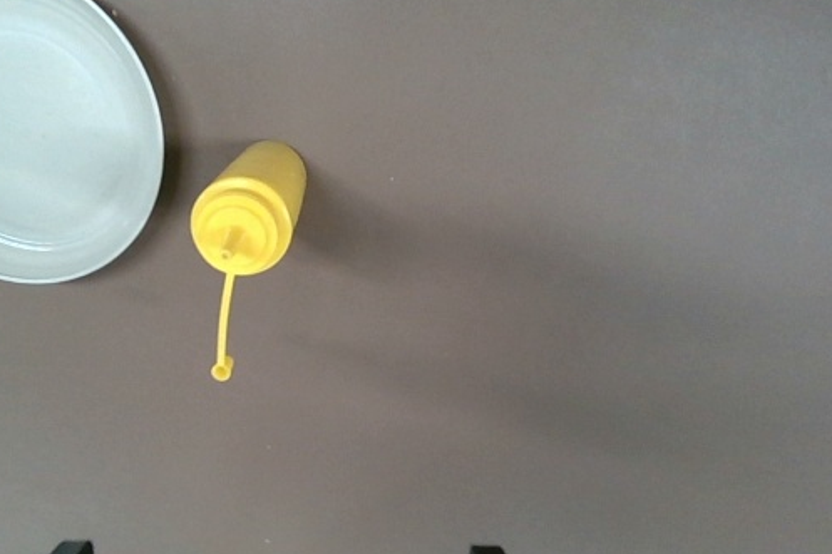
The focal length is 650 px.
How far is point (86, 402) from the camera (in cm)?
50.8
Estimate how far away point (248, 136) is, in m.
0.42
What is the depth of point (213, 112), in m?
0.42
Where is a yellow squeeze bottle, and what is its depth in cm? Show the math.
Pixel: (246, 213)
Edge pixels: (193, 236), (266, 269)
Apparent size = √((266 - 193)² + (269 - 236)²) = 80 px
Actual size ≈ 3.7 cm
Depth = focal length × actual size / apparent size = 650 × 3.7 / 80 = 30.1 cm
